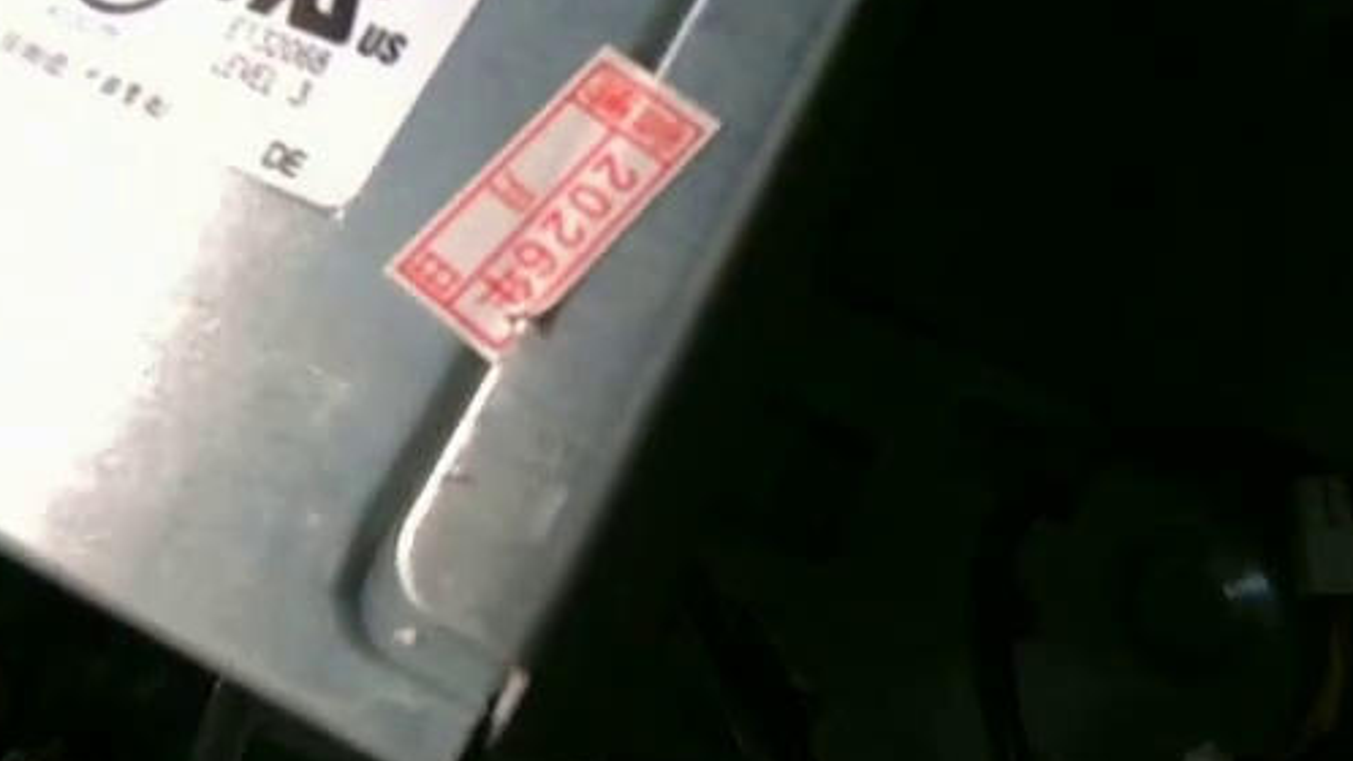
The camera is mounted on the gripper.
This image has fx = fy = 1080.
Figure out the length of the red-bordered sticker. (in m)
0.015
